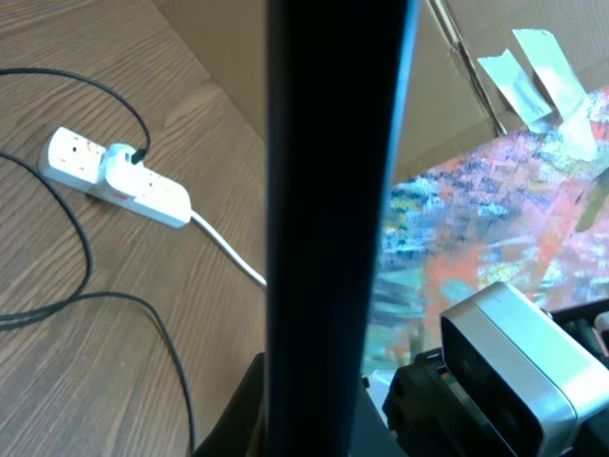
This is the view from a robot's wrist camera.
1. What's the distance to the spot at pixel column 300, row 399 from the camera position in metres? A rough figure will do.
Around 0.06 m.
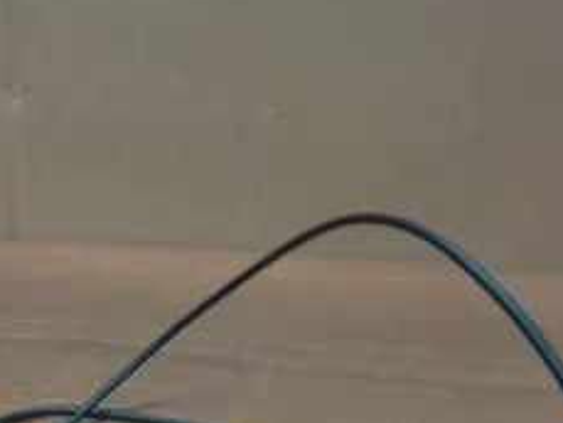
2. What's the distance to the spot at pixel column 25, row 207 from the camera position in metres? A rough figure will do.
Around 0.62 m.
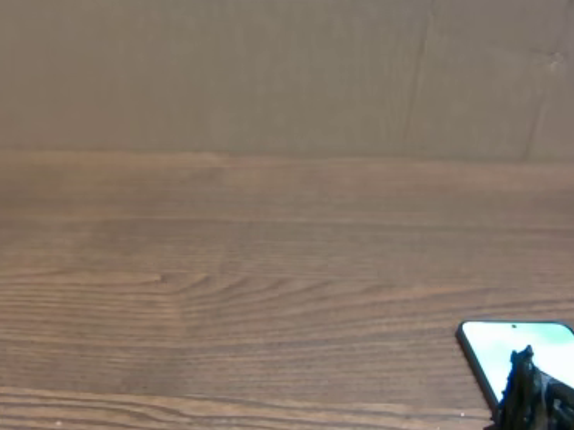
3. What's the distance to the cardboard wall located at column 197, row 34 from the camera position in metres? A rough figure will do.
Around 0.56 m.
